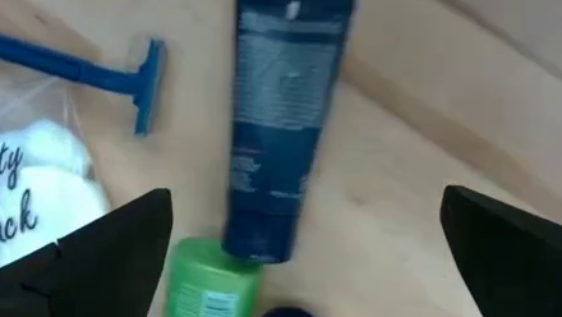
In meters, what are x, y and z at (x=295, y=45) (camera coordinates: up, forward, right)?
(0.042, 0.153, 0.005)

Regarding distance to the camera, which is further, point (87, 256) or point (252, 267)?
point (252, 267)

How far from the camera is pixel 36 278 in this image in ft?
0.205

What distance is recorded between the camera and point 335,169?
16.8 centimetres

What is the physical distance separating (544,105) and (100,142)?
181 millimetres

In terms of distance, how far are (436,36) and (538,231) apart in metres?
0.090

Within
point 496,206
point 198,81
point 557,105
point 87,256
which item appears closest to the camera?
point 87,256

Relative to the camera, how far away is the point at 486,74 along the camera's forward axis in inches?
5.88

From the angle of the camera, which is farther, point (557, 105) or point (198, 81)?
point (198, 81)

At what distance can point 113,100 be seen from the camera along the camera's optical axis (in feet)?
0.594

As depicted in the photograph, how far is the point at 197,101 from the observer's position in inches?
6.84

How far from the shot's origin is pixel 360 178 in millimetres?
167

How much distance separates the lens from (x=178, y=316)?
0.166 m

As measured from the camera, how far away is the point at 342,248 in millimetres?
174

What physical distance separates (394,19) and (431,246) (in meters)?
0.089

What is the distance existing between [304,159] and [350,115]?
0.090ft

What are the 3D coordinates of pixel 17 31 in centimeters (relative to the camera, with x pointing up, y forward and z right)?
(5.8, 18.4, -12.0)

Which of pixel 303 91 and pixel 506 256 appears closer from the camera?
pixel 506 256

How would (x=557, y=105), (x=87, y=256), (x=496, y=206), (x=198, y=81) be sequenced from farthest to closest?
1. (x=198, y=81)
2. (x=557, y=105)
3. (x=496, y=206)
4. (x=87, y=256)

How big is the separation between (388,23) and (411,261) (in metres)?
0.094

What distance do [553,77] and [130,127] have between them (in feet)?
0.548

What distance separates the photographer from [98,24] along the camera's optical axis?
17.6 centimetres

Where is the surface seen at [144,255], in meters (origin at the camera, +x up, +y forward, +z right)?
(-0.021, 0.090, -0.029)
